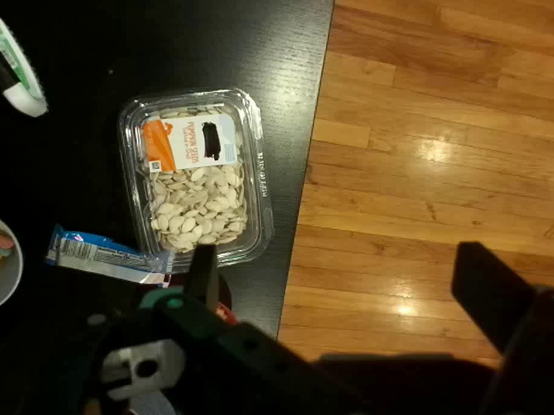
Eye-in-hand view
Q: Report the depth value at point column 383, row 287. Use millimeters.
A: around 1510 millimeters
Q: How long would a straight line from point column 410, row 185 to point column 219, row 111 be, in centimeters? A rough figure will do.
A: around 112 centimeters
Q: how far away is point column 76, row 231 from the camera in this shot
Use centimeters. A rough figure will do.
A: around 49 centimeters
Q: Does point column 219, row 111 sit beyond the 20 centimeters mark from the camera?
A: yes
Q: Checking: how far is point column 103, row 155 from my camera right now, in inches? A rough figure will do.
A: around 19 inches
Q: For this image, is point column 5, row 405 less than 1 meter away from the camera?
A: yes
